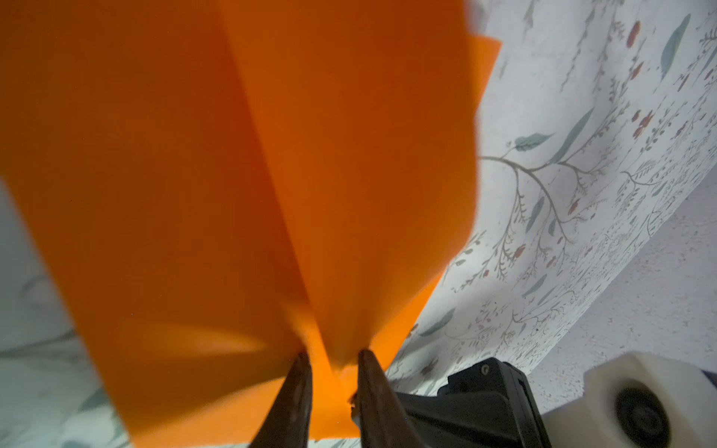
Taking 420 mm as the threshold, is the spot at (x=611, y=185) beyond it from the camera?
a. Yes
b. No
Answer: b. No
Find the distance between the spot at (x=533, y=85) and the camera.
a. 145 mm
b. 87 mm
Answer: b. 87 mm
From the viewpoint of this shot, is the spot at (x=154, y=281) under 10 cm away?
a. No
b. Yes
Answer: b. Yes
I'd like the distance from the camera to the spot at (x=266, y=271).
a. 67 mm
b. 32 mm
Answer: a. 67 mm
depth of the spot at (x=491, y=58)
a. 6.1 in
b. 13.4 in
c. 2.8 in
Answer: c. 2.8 in
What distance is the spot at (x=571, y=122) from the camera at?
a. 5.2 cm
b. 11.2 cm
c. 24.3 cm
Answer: b. 11.2 cm
